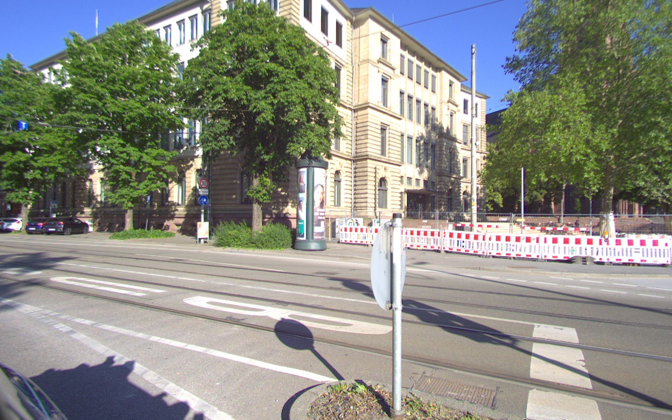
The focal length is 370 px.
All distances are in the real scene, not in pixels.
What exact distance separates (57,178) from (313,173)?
30.1 metres

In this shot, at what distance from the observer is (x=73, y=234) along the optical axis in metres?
32.7

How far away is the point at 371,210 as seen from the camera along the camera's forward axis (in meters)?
32.9

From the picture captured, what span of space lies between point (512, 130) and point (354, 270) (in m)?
21.3

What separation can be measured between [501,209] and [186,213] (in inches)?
2493

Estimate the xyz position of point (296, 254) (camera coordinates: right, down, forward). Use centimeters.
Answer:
(-182, 201, 1726)

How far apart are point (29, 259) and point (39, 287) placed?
24.2 ft

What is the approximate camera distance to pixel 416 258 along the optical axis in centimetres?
1569

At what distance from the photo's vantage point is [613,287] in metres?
8.89

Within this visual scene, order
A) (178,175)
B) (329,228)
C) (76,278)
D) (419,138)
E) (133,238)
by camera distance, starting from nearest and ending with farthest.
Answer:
(76,278), (329,228), (133,238), (178,175), (419,138)

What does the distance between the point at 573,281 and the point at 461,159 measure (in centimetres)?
4360

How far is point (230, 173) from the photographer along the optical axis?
28294 millimetres

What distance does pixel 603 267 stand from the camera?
1306 centimetres

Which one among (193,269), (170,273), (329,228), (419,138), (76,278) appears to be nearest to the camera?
(76,278)

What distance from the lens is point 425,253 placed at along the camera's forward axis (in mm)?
17934

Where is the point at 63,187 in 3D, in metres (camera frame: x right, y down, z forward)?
(-31.19, -2.51, 42.24)

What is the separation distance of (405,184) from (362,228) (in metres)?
13.9

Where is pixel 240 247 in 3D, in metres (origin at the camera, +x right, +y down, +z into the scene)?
(-4.92, 1.86, 19.23)

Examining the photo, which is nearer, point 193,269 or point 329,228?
point 193,269

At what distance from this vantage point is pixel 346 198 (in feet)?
108

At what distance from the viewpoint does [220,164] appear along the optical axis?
94.6ft

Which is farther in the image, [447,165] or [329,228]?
[447,165]

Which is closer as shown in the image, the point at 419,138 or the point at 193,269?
the point at 193,269
